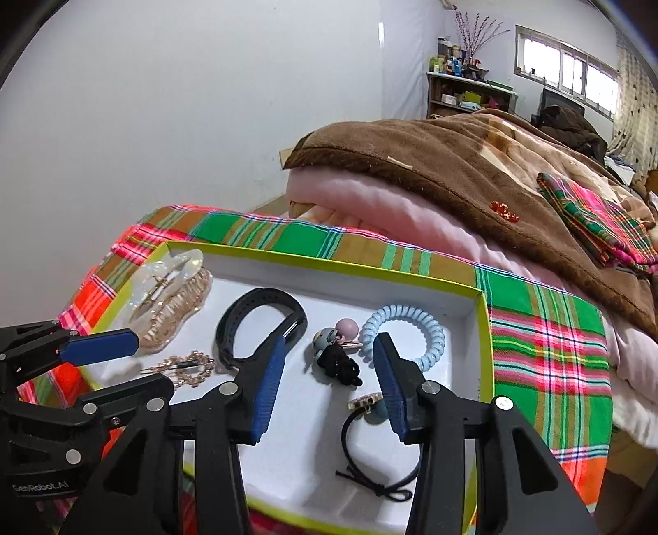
From where this photo was taken, how far away is the point at 123,265? approx. 9.5 inches
What is the depth value of the point at 467,236? approx. 11.4 inches
Need to know the nearer one: the point at 167,408 or the point at 351,167. the point at 167,408
